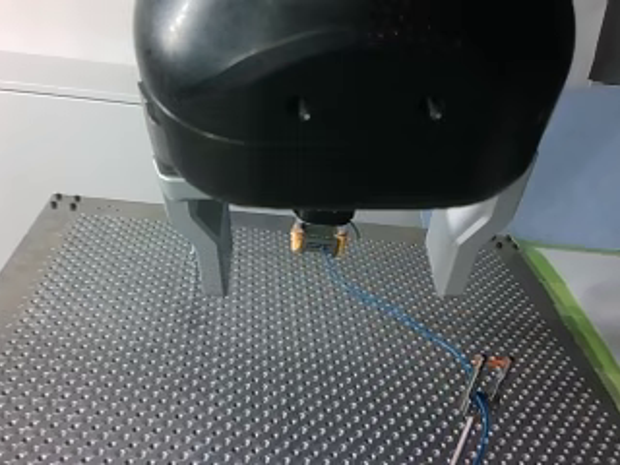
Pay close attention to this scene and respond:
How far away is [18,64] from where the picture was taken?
4.682 ft

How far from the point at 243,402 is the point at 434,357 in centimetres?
26.4

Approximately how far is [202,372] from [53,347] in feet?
0.57

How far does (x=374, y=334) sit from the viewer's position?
0.78 meters

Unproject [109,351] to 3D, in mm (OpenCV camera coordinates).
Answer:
(-234, 139, 677)

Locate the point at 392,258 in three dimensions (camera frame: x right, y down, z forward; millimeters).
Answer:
(135, 43, 969)

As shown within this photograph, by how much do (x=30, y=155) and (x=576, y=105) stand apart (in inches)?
50.82

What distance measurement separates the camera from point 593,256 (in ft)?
3.59

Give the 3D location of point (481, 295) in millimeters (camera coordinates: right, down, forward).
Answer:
(263, 97, 911)

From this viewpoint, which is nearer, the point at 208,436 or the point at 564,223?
the point at 208,436

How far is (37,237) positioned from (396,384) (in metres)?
0.56

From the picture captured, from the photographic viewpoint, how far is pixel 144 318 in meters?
0.74

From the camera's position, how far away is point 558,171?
1.28 m

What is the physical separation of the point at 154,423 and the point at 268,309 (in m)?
0.24

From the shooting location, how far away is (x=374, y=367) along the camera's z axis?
2.375 ft

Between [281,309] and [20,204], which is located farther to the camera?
[20,204]

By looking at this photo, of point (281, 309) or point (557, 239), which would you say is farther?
point (557, 239)

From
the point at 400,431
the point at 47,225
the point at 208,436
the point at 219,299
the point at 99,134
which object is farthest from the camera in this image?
the point at 99,134

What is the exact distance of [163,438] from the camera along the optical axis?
0.58 meters

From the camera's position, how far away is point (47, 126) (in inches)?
53.86

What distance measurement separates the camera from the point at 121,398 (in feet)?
2.03

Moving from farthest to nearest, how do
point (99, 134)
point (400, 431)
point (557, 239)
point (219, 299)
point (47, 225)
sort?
point (99, 134) → point (557, 239) → point (47, 225) → point (219, 299) → point (400, 431)

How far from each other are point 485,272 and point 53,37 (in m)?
1.20
